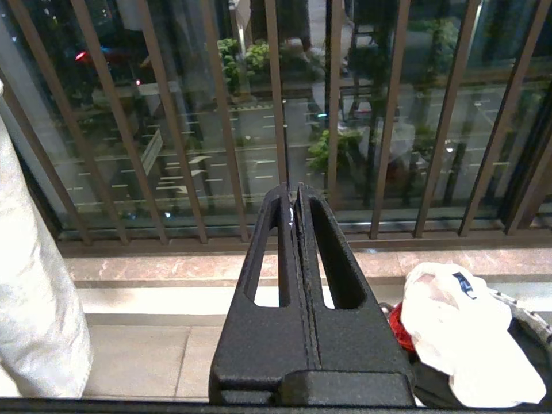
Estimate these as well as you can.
Query: Can you tell how far the point at (475,288) is from the camera?
a) 80.5 centimetres b) 236.2 centimetres c) 137.9 centimetres
Result: a
Query: Can you tell how far the point at (477,313) is from the camera?
a) 263.9 centimetres b) 80.4 centimetres c) 145.6 centimetres
Result: b
Query: Can you tell how far the point at (146,306) is from the camera?
a) 62.7 centimetres b) 119.0 centimetres c) 17.4 centimetres d) 33.0 centimetres
Result: b
Query: Can you tell how far the point at (387,295) is from the camera?
a) 154.5 centimetres b) 53.8 centimetres c) 76.5 centimetres d) 108.7 centimetres
Result: d
Query: Can you tell how far the point at (488,362) is from the camera?
a) 42.4 centimetres b) 77.4 centimetres
Result: b
Query: Can you tell how far the point at (350,227) is from the camera?
a) 112.9 centimetres b) 71.7 centimetres c) 177.8 centimetres
Result: a
Query: Could you estimate how far the point at (428,388) is from the camera?
a) 25.5 centimetres b) 43.6 centimetres c) 74.4 centimetres
Result: c
